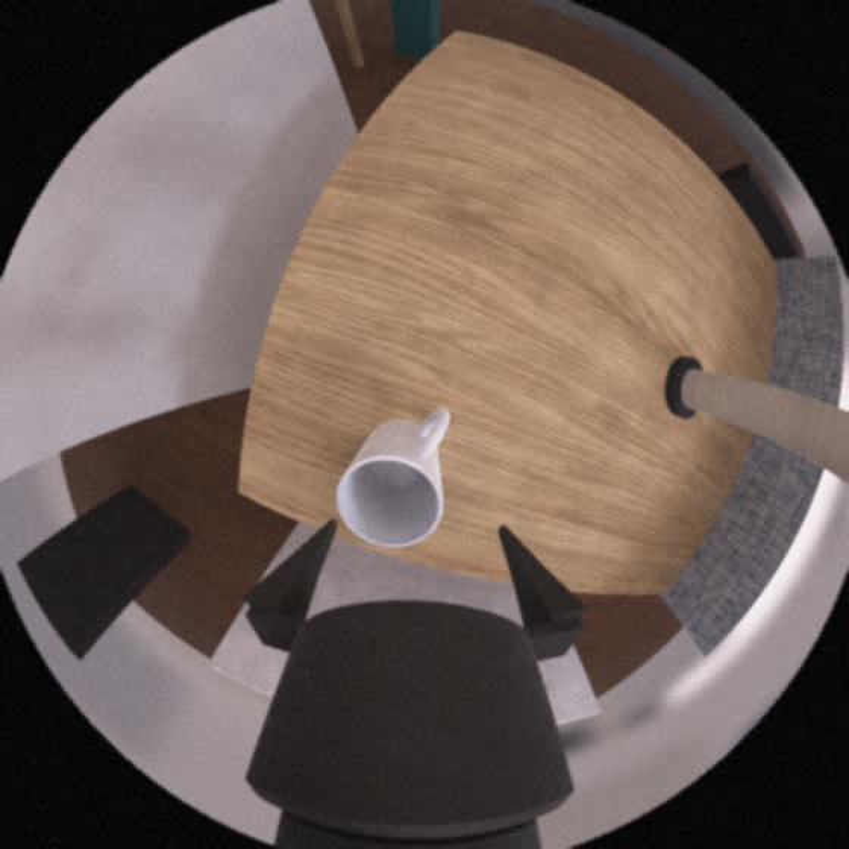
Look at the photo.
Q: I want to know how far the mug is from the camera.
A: 310 mm
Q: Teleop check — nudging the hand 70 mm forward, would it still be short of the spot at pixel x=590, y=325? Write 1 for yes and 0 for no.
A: 1
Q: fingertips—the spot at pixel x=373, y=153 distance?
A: 391 mm
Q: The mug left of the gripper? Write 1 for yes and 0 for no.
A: 1
